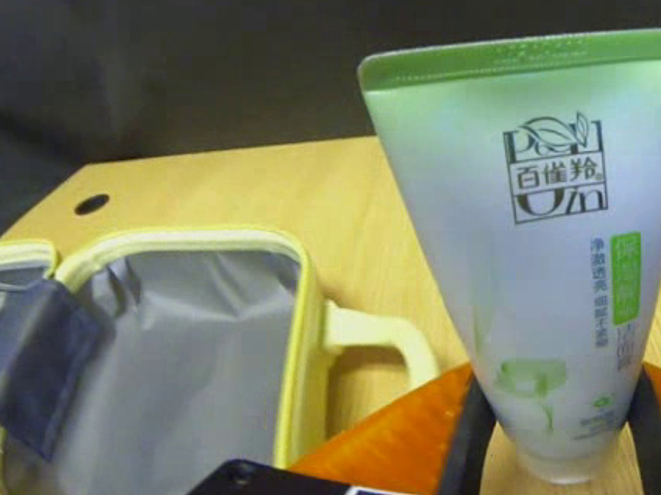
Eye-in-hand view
Range to the surface at (153, 150)?
A) 6972 mm B) 749 mm C) 1575 mm D) 3314 mm
B)
Need the camera-distance difference: the surface at (342, 154) minus the surface at (413, 257).
A) 194 mm B) 404 mm C) 583 mm D) 280 mm
A)
Note to self: check how much farther the surface at (415, 403) is from the camera than the surface at (544, 249).
A) 57 mm B) 123 mm
A)
camera to the surface at (354, 186) distance pls
A) 524 mm B) 179 mm C) 105 mm D) 306 mm
A)
Now find how far the surface at (354, 186) is from the surface at (544, 249).
A) 301 mm B) 457 mm
B)
Estimate the distance between the camera and the surface at (530, 416).
A) 181 mm B) 115 mm
B)
Distance, the surface at (342, 154) to the surface at (415, 403)?
A) 501 mm B) 1071 mm C) 235 mm D) 2288 mm
A)
